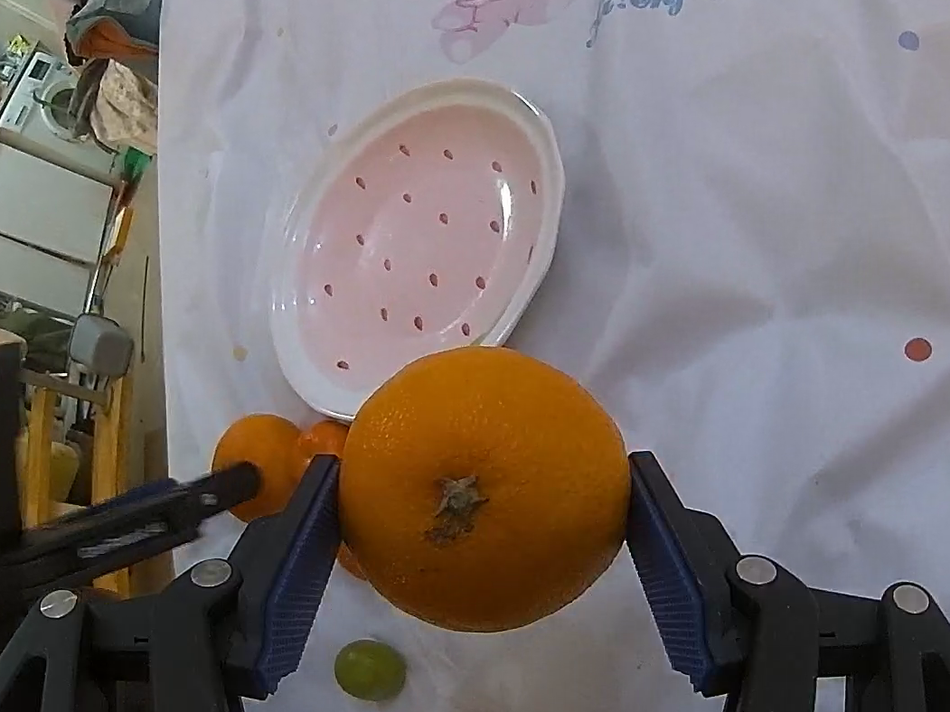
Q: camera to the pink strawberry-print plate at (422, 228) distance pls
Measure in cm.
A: The camera is 31.5 cm from the pink strawberry-print plate at (422, 228).
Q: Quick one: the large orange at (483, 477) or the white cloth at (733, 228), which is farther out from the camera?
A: The white cloth is further.
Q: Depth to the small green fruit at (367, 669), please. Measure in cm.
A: About 21.2 cm from the camera.
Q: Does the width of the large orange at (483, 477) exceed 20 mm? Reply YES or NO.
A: YES
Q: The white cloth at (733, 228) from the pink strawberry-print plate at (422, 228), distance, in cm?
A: Roughly 17.5 cm in a straight line.
